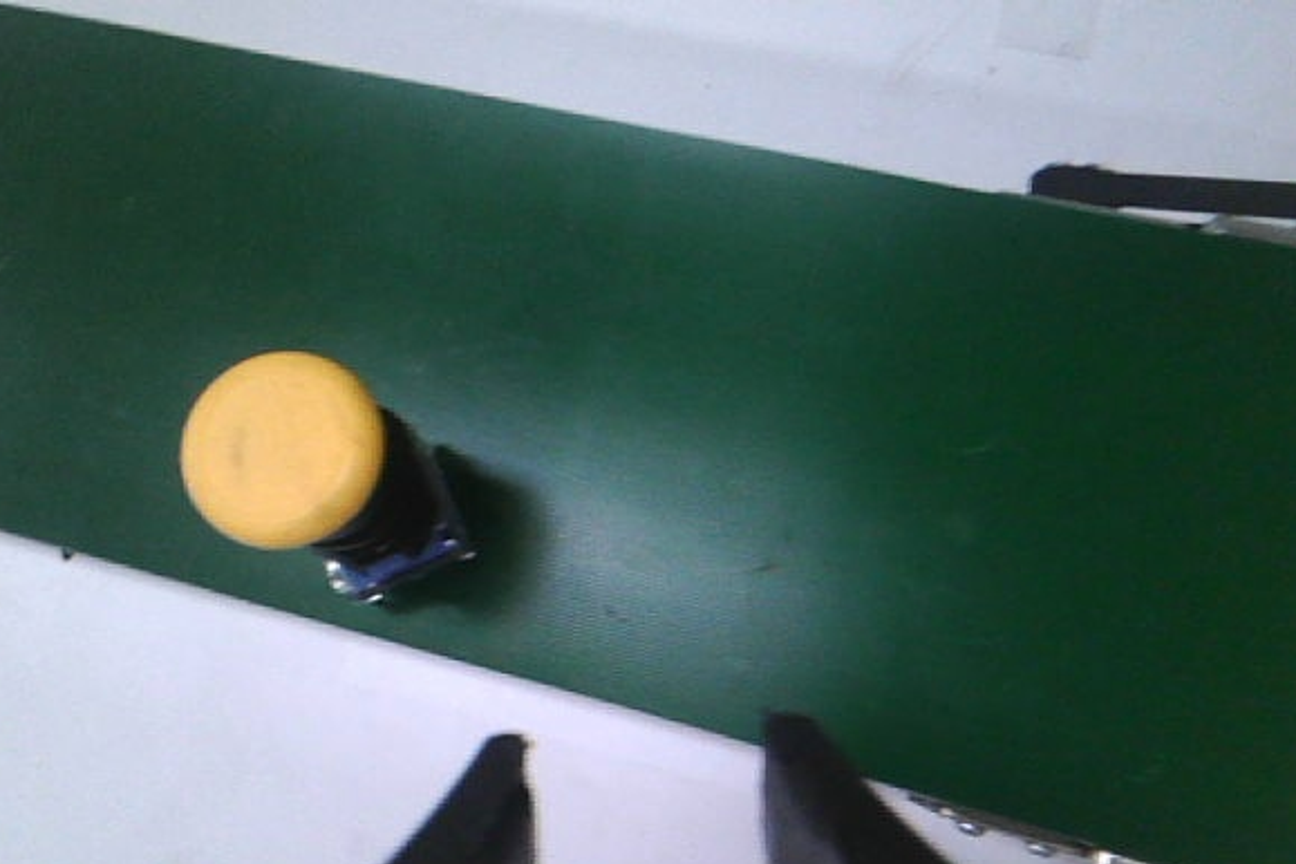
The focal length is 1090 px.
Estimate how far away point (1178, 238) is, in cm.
26.6
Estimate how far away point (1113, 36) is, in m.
0.35
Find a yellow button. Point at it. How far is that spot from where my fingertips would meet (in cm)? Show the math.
Where the fingertips would meet: at (658, 811), depth ≈ 11.7 cm
Yellow button: at (283, 435), depth ≈ 20.2 cm
Forward = object depth - fingertip depth = 20.2 - 11.7 = 8.5 cm
Right of the fingertips ≈ -6.8 cm
Down from the fingertips ≈ -4.6 cm
Straight-line distance = √(forward² + right² + down²) = √(8.5² + (-6.8)² + (-4.6)²) = 11.8 cm
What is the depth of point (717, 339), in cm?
27.8
